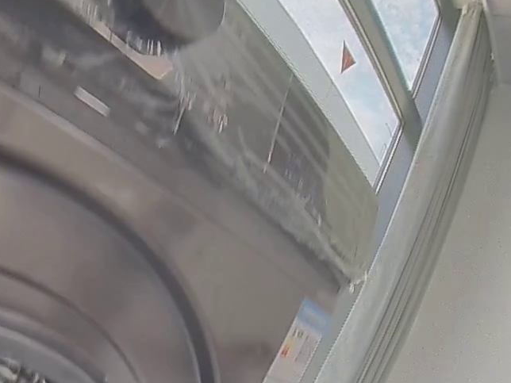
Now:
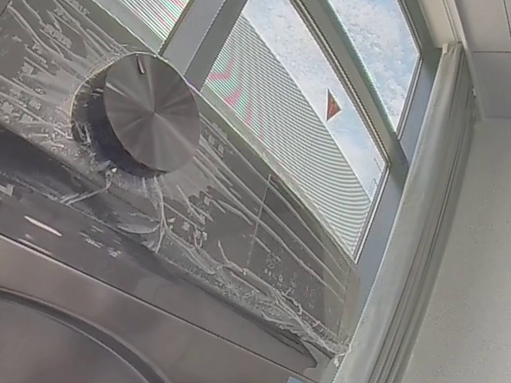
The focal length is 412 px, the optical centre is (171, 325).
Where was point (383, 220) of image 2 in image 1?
[394, 179]
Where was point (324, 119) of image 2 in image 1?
[336, 78]
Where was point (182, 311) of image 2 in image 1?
[201, 203]
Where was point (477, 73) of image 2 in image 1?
[496, 37]
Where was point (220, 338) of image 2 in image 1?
[239, 241]
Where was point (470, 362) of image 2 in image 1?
[474, 329]
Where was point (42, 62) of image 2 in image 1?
out of view
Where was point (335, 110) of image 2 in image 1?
[349, 64]
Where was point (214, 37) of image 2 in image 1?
out of view
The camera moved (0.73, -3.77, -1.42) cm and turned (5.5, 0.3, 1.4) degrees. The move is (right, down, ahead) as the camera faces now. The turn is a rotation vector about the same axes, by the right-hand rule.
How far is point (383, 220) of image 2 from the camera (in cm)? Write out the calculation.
Match in image 1: (394, 179)
Lens distortion: too large to triangulate
Estimated depth ≈ 195.9 cm
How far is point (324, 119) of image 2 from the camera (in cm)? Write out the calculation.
Match in image 1: (336, 78)
Lens distortion: too large to triangulate
Estimated depth ≈ 150.9 cm
